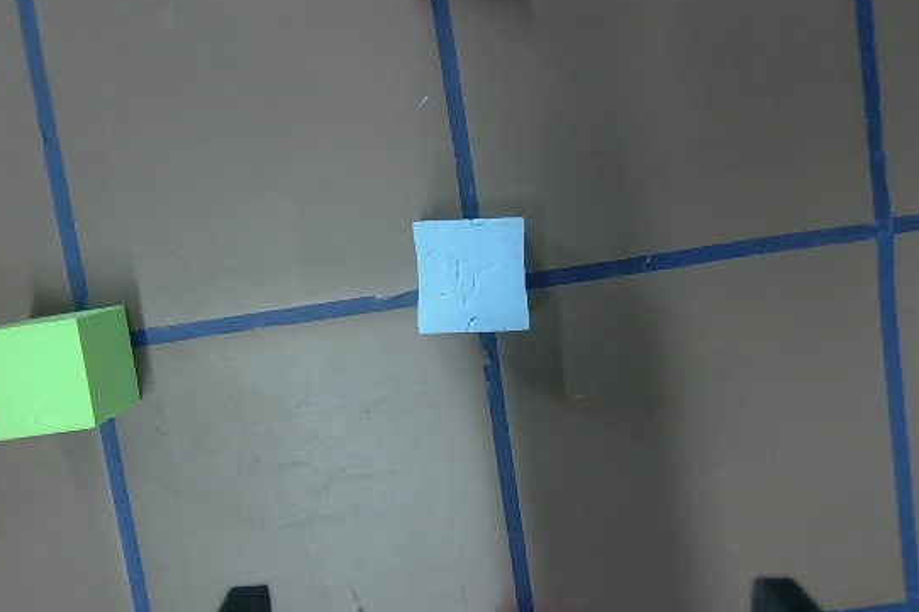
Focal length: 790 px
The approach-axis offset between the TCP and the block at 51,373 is 26.0 cm.
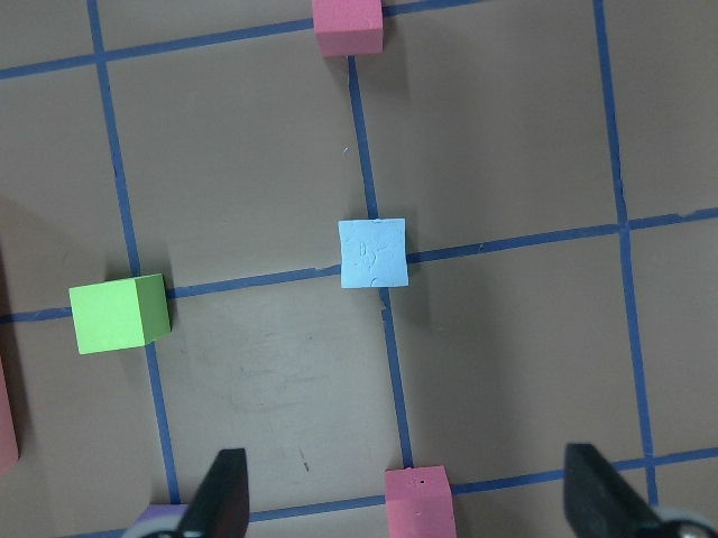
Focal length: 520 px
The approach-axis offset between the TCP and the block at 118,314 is 29.7 cm.
